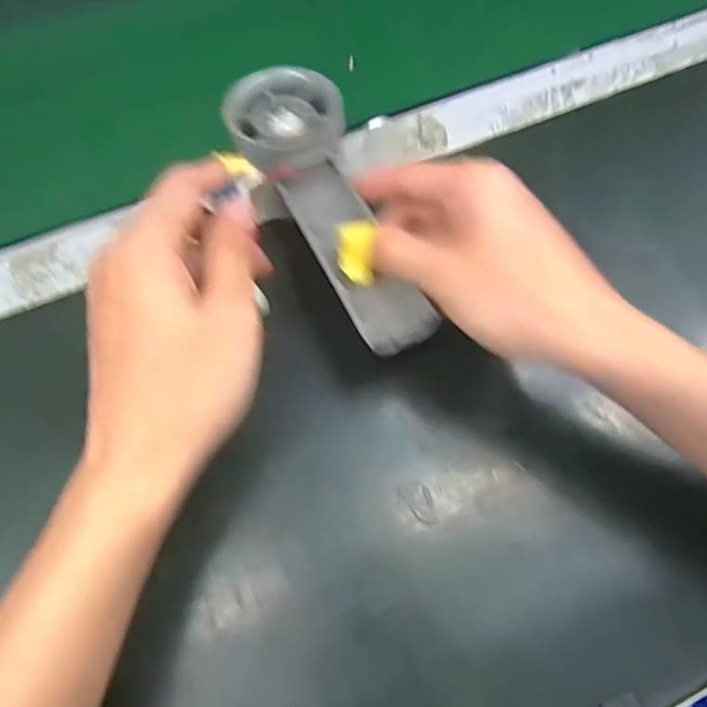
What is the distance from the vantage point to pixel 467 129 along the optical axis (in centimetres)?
36.7

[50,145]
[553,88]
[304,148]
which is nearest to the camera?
[304,148]

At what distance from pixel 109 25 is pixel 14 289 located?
0.955 feet

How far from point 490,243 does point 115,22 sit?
426 millimetres

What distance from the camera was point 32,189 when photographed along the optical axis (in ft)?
1.478

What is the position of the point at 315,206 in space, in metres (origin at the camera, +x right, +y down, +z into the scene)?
(-0.019, -0.075, 0.295)

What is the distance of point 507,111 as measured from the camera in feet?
1.225

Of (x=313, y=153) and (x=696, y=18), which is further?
(x=696, y=18)

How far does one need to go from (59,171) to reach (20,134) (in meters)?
0.035

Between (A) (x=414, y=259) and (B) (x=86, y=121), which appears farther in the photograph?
(B) (x=86, y=121)

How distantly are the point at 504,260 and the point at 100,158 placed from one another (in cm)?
39.3

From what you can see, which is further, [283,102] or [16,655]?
[283,102]

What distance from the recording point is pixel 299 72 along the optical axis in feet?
0.973

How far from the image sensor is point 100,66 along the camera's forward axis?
48.0cm

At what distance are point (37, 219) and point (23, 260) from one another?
0.521 feet

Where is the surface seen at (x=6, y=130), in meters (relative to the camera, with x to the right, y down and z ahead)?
(-0.262, -0.169, 0.440)

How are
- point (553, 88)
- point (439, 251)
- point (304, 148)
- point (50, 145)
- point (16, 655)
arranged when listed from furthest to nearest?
1. point (50, 145)
2. point (553, 88)
3. point (304, 148)
4. point (439, 251)
5. point (16, 655)

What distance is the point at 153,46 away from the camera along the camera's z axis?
498mm

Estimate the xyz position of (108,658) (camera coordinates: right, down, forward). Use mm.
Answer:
(-88, 110, 209)

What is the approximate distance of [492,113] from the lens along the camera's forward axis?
37.1 cm

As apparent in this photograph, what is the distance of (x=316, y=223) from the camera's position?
0.288 m

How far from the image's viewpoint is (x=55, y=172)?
0.462m

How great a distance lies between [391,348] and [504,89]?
0.221 metres
